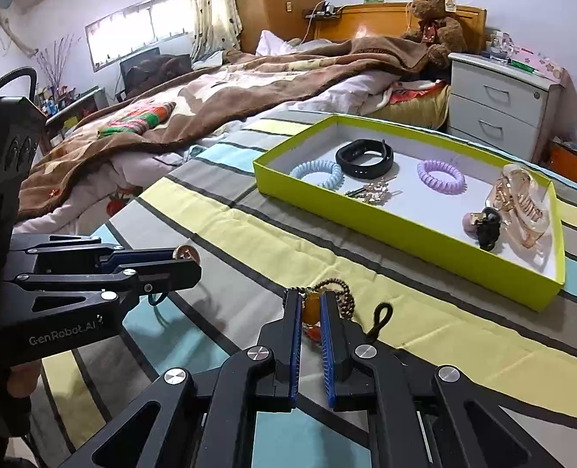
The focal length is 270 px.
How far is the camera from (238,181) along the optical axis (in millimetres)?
296

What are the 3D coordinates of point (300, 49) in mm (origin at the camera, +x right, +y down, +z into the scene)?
(60, -1221, 1473)

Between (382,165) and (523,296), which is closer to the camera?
(523,296)

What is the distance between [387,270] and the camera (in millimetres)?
177

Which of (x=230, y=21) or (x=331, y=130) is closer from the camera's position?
(x=331, y=130)

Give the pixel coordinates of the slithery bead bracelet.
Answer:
(348,303)

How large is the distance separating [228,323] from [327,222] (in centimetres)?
11.4

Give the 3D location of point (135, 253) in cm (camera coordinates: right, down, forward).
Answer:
(-9.7, 1.2, 15.1)

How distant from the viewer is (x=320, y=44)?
1.540 metres

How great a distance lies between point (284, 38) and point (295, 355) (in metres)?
2.325

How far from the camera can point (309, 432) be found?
0.363 feet

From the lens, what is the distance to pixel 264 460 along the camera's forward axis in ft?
0.332

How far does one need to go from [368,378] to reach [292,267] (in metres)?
0.128

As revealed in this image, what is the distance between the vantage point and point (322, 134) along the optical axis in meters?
0.314

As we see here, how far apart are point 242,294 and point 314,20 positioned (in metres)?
2.327

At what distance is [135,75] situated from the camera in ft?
5.963

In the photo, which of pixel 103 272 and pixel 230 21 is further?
pixel 230 21

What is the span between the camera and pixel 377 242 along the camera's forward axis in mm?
197
